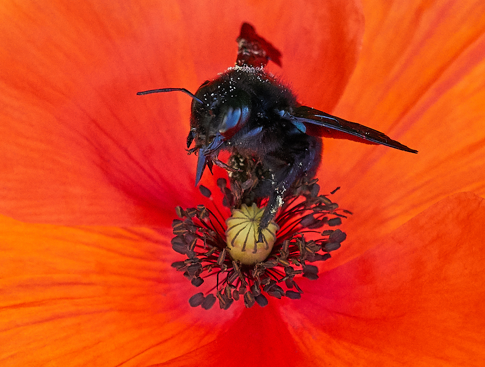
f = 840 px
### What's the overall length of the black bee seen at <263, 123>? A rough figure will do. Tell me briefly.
Roughly 4 centimeters at its longest.

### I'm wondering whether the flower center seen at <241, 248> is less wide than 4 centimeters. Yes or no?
Yes

